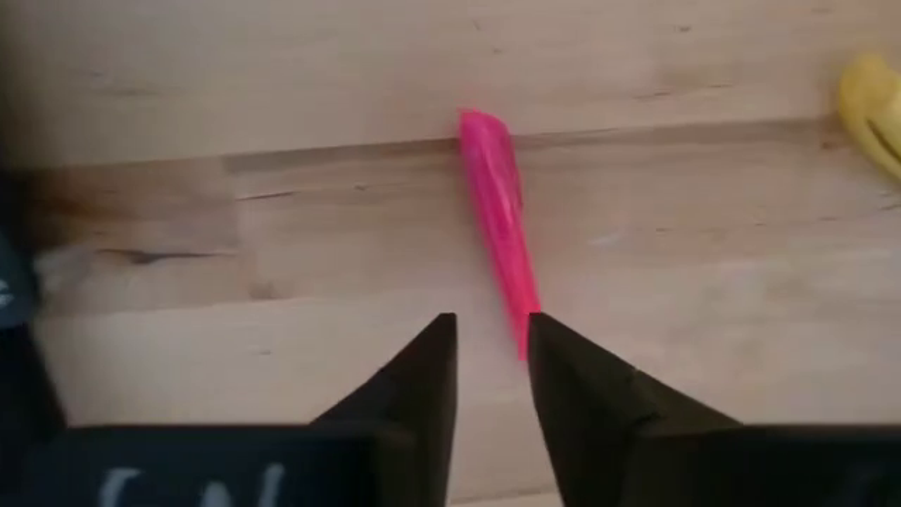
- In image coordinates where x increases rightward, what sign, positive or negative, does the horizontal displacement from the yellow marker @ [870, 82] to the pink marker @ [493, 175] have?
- negative
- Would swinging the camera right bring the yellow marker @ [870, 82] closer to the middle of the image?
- yes
